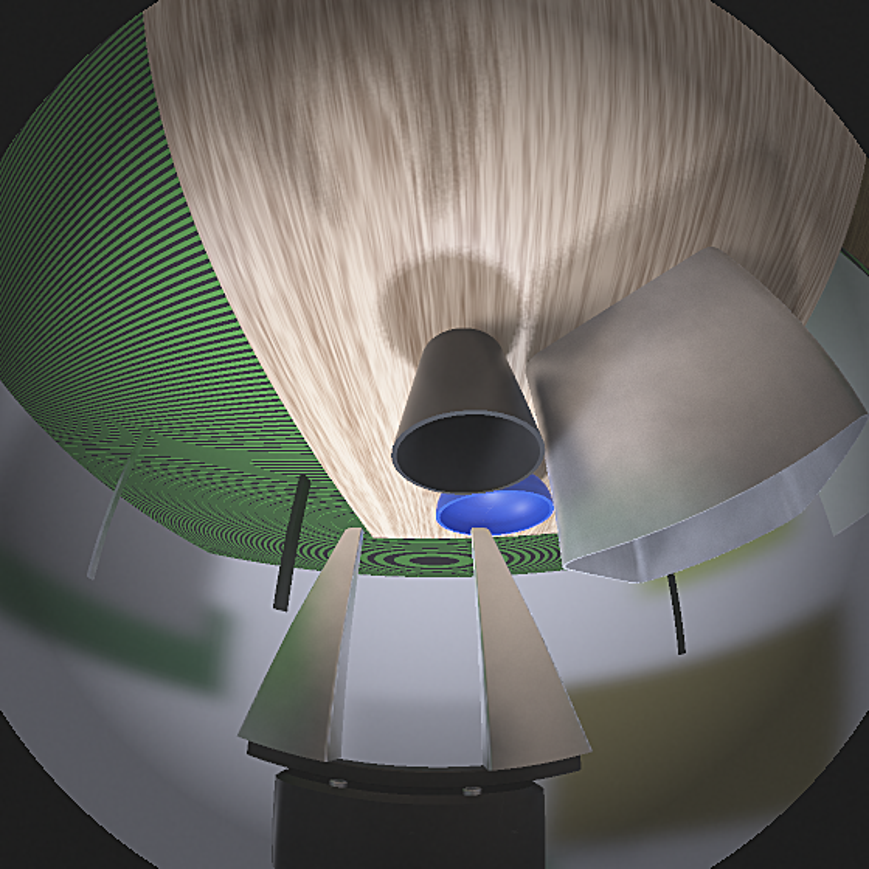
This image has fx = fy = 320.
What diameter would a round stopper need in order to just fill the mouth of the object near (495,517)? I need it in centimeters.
12.7 cm.

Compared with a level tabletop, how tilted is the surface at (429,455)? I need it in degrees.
81°.

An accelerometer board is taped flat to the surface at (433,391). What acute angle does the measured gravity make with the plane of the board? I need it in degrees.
9°.

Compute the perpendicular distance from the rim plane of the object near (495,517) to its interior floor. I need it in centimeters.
5.0 cm.

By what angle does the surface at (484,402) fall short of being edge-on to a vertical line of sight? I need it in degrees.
8°.

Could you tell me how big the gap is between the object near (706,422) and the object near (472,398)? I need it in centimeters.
0.5 cm.

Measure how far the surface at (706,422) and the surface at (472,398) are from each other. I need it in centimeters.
12.1 cm.

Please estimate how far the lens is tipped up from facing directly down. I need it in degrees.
53°.

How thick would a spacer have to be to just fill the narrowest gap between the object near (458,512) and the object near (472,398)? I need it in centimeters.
7.6 cm.

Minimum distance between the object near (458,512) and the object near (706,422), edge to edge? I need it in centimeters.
5.5 cm.

